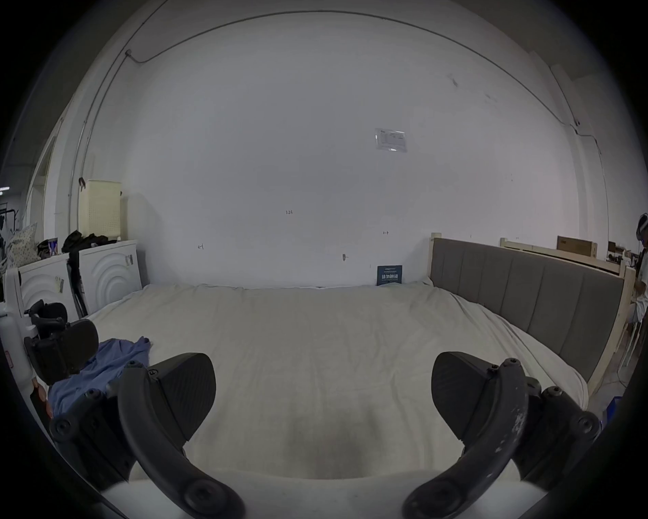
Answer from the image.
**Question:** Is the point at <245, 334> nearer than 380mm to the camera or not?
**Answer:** No

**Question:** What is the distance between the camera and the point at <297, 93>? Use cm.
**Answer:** 100.5cm

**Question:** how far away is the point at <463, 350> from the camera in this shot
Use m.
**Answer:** 0.448m

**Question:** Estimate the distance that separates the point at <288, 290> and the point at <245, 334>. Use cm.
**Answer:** 50.0cm

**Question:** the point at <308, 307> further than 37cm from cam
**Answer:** Yes

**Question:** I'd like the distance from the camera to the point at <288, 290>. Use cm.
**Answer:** 110.3cm

